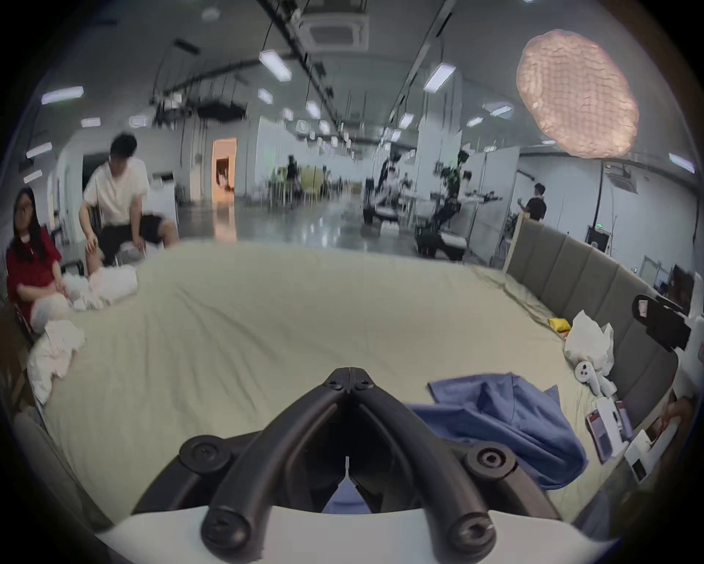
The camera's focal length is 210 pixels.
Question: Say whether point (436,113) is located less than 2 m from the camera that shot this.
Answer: No.

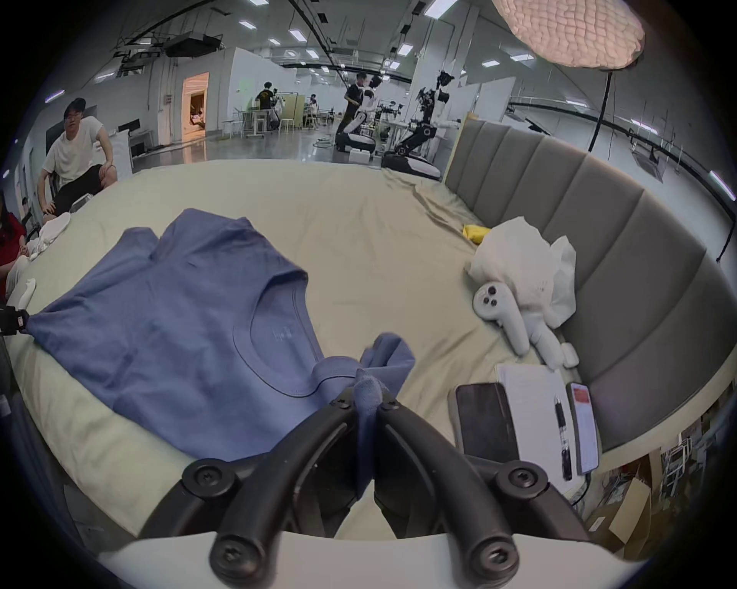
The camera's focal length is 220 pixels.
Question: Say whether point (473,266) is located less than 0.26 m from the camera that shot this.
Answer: No.

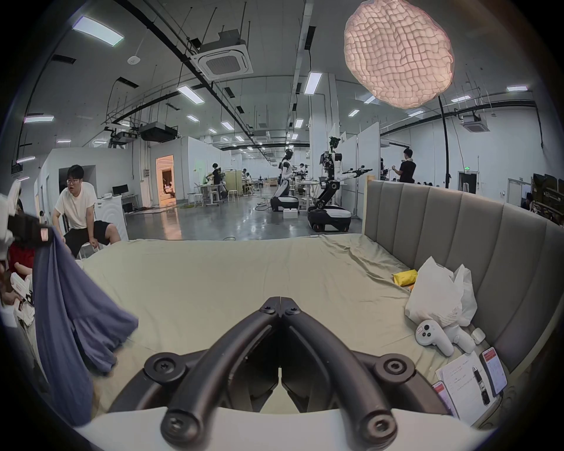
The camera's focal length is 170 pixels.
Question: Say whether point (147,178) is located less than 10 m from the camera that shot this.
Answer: Yes.

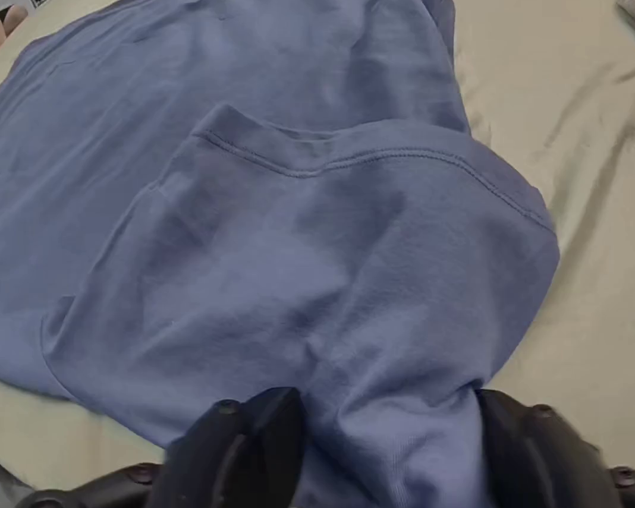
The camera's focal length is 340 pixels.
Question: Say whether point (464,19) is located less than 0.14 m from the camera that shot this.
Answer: No.

